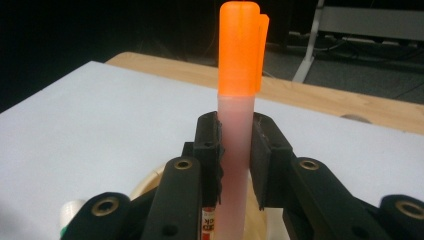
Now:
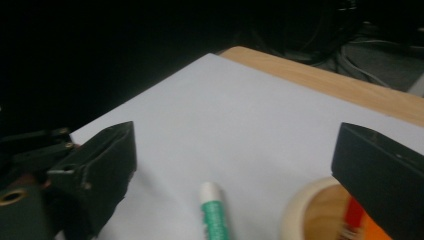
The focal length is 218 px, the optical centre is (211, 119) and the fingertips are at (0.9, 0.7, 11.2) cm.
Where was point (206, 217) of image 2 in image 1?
out of view
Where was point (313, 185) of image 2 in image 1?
[153, 173]
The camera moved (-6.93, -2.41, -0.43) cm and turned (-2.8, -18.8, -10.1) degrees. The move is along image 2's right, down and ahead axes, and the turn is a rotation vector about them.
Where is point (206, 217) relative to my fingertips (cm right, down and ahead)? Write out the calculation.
Same point in image 1: out of view, so can't triangulate
Depth by eye ≈ 23.3 cm
Right of the camera = (x - centre x) * depth / focal length = (206 - 211) * 23.3 / 218 = -0.5 cm
Down from the camera = (y - centre y) * depth / focal length = (217 - 119) * 23.3 / 218 = 10.5 cm
Offset = (right, down, depth) - fingertips = (-0.5, 10.5, 23.3) - (0.9, 0.7, 11.2) = (-1.4, 9.8, 12.1) cm
If I closed now, would that point be between the fingertips? no
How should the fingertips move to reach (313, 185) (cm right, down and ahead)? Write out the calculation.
Same point in image 1: (153, 173)
Lens distortion: small
With the camera's turn undone = (153, 173) rotated by (2.8, 18.8, 10.1) degrees = (219, 156)
Shift in x = 219 - 313 = -94 px
Pixels from centre = 219 - 211 = 8 px
Depth = (focal length * move right - pixels from centre * move ahead) / shift = (218 * (-6.93) - 8 * (-0.43)) / (-94) = (-1510.74 - (-3.44)) / (-94) = -1507.3 / (-94) = 16.0 cm
Right of the camera = (x - centre x) * depth / focal length = (313 - 211) * 16.0 / 218 = 7.5 cm
Down from the camera = (y - centre y) * depth / focal length = (185 - 119) * 16.0 / 218 = 4.8 cm
Offset = (right, down, depth) - fingertips = (7.5, 4.8, 16.0) - (0.9, 0.7, 11.2) = (6.6, 4.1, 4.8) cm
If I closed now, would that point be between the fingertips? no
